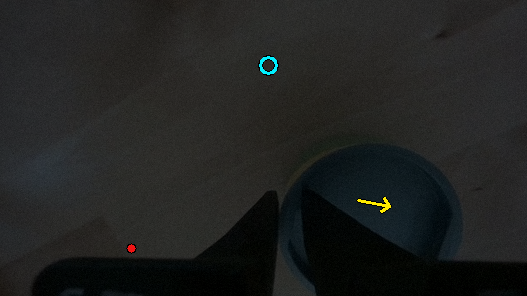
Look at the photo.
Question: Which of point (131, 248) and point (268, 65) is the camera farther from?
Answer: point (131, 248)

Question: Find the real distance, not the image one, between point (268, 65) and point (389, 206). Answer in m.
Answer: 0.083

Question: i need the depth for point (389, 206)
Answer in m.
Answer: 0.124

